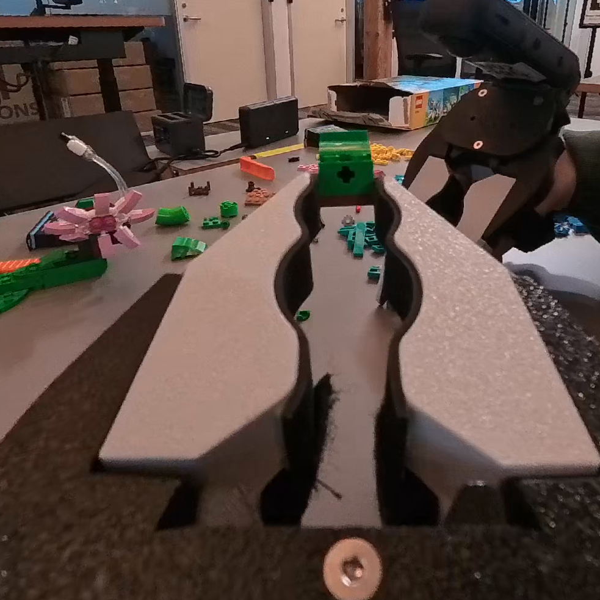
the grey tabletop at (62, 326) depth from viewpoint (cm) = 31.0
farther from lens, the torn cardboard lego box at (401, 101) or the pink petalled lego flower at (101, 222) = torn cardboard lego box
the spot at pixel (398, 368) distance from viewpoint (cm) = 7.7
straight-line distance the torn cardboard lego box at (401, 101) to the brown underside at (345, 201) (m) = 0.692
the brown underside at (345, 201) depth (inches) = 5.5
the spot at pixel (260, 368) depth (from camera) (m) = 0.079
